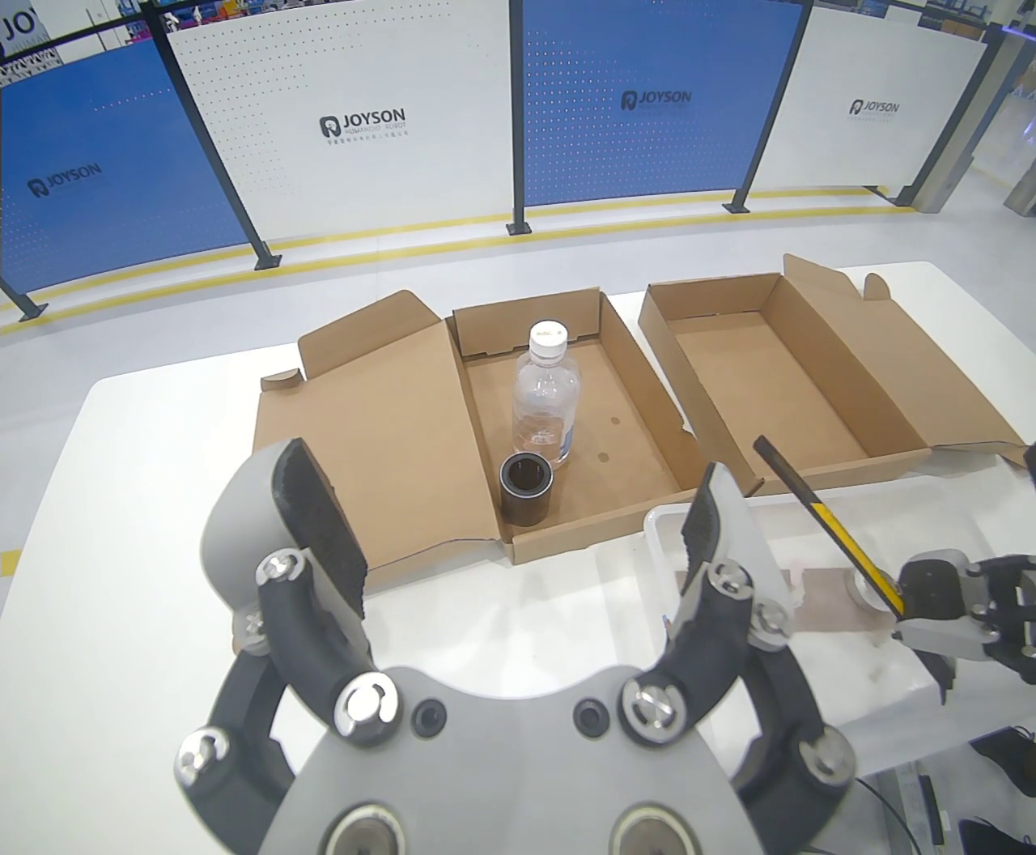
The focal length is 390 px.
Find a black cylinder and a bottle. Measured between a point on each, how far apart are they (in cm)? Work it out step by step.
Black cylinder: at (527, 476), depth ≈ 38.3 cm
Bottle: at (545, 375), depth ≈ 32.9 cm
Gap across the image ≈ 9.1 cm
Depth gap = 38.3 - 32.9 = 5.4 cm
Distance = sqrt(gap across the image^2 + depth gap^2) = sqrt(9.1^2 + 5.4^2) = 10.6 cm
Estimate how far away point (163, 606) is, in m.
0.37
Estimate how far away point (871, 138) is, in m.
2.22
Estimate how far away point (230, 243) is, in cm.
211.6
